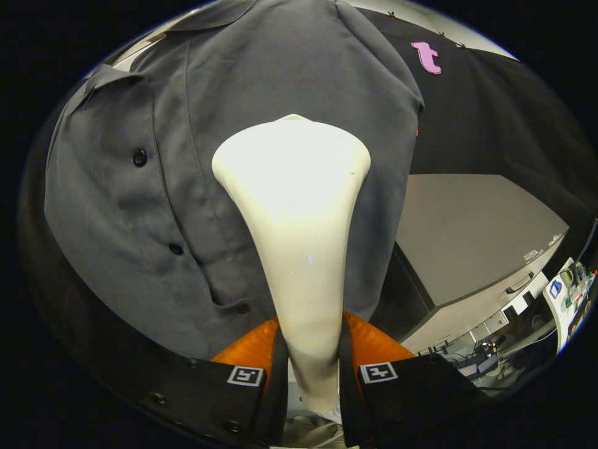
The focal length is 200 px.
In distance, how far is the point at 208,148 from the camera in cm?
14.7

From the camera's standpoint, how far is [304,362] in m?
0.097

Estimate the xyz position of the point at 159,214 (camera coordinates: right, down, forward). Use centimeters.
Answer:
(-12.9, -1.1, 15.2)

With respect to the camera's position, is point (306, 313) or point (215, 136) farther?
point (215, 136)

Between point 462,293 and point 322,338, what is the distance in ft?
0.620

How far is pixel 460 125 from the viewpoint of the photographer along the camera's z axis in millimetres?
725

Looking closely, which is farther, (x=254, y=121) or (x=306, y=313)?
(x=254, y=121)

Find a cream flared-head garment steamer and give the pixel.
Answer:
(294, 206)

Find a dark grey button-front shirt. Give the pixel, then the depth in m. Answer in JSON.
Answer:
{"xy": [157, 187], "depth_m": 0.142}

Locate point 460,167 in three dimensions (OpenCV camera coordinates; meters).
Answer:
(1.007, -0.424, 0.900)

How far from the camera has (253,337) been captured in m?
0.099

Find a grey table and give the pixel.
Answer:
[469,231]

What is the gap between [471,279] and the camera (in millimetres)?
172

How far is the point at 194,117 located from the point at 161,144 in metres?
0.039

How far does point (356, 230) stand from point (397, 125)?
0.132 metres

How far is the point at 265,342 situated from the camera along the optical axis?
0.313 ft

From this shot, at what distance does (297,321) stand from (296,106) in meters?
0.183

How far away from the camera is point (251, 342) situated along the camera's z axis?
9.3cm

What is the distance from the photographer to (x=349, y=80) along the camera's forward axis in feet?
0.432
